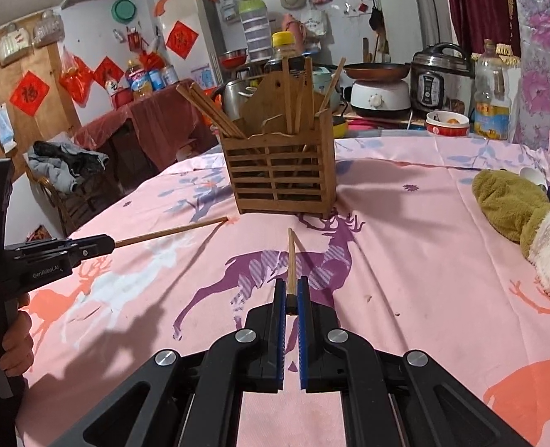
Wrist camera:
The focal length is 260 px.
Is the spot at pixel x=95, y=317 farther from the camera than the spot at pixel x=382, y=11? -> no
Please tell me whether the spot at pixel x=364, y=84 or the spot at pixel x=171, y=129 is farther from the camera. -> the spot at pixel x=171, y=129
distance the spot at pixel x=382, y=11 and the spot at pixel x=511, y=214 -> ~2190 millimeters
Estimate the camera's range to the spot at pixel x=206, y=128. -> ~2144 millimeters
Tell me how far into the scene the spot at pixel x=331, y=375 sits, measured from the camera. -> ~63 millimeters
